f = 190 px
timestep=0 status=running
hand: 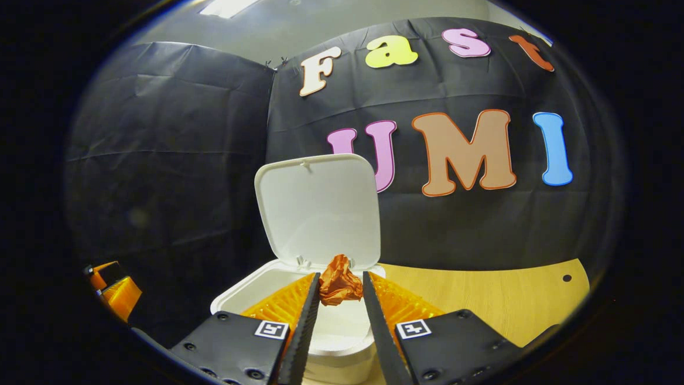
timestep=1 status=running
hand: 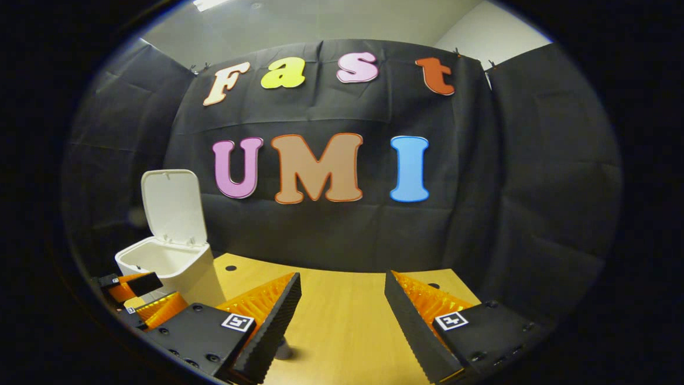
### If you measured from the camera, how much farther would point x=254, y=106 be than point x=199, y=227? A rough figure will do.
roughly 44 centimetres

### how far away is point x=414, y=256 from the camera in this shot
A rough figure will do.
roughly 76 centimetres

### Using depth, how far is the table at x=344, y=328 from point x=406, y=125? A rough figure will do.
roughly 86 centimetres

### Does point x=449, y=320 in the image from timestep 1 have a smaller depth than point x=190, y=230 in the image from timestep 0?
yep

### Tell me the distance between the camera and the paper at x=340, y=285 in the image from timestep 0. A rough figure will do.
roughly 13 centimetres

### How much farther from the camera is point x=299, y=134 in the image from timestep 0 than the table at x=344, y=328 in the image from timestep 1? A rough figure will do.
50 centimetres

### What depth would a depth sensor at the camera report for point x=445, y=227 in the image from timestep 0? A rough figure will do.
roughly 61 centimetres

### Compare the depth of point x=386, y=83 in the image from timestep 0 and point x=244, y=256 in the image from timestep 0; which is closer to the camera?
point x=386, y=83 in the image from timestep 0

